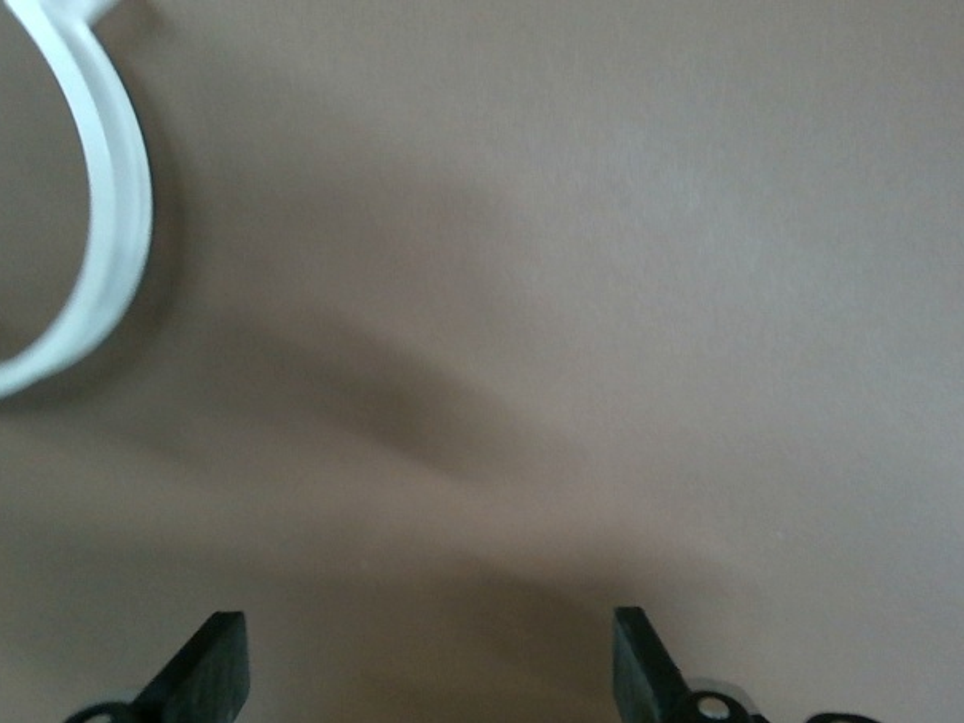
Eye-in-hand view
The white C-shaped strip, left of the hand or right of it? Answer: Left.
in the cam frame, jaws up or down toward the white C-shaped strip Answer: Up.
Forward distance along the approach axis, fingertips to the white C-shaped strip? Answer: 3.7 cm.
